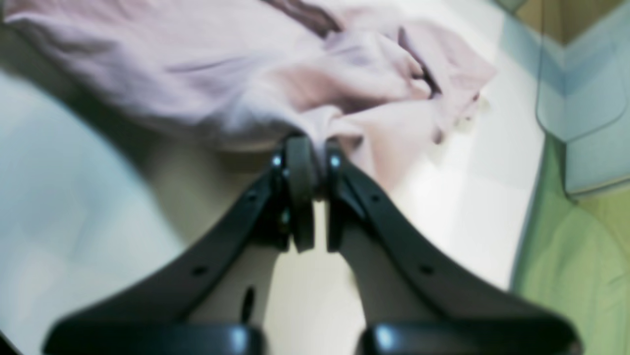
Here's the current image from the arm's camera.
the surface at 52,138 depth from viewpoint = 7.9 in
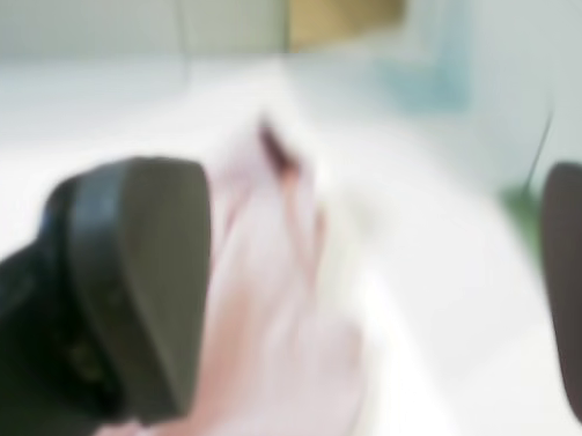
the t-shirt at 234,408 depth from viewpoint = 14.8 in
